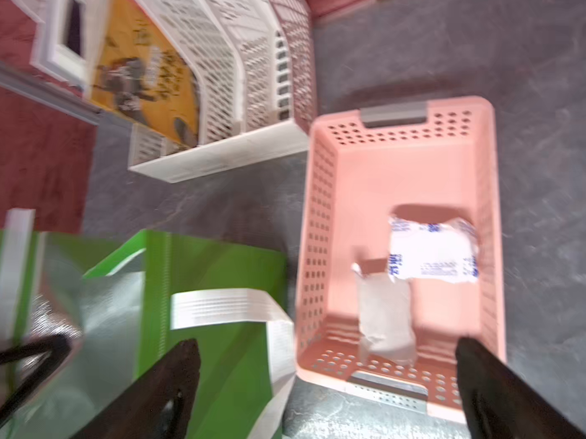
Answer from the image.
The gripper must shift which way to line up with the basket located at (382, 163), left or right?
right
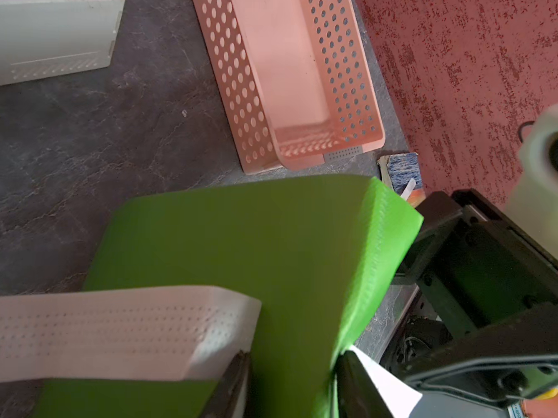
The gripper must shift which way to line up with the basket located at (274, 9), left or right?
left
